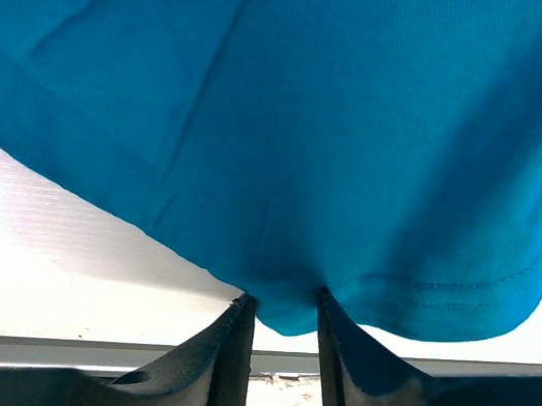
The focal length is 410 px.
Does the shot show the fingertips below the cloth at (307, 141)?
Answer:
Yes.
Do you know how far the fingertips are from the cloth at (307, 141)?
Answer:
Around 8 centimeters.
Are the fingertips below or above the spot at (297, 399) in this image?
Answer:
Above.
